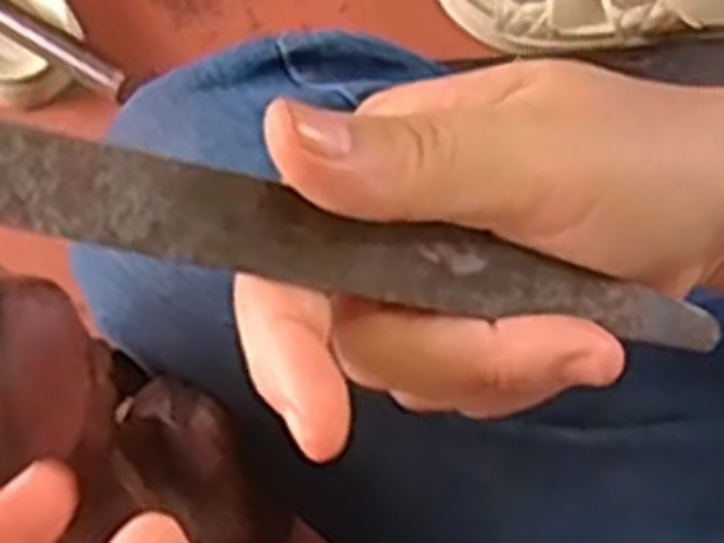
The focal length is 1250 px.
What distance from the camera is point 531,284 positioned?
249mm

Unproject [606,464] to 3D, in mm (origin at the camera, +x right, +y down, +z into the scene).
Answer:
(68, 54, 350)

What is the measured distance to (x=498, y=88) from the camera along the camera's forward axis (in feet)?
0.807

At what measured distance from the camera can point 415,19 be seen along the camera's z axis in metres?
0.748

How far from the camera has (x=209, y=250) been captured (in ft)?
0.751

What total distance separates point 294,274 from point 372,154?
0.027 m

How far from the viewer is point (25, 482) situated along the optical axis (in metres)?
0.230

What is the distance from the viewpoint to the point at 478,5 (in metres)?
0.710

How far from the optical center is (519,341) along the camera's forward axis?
24.1cm

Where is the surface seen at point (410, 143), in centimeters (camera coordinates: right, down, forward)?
(0.9, -2.3, 22.9)

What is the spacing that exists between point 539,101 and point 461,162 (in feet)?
0.079

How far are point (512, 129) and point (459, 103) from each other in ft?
0.043

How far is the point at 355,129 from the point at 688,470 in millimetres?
180

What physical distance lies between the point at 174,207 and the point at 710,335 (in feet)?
0.370

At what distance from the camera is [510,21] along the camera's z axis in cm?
70.1

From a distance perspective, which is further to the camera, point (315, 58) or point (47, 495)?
point (315, 58)

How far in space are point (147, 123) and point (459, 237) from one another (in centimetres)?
13.7

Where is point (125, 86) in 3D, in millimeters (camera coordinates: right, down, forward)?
(-127, -99, 671)

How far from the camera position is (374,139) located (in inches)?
8.93

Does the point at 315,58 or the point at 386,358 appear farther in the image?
the point at 315,58
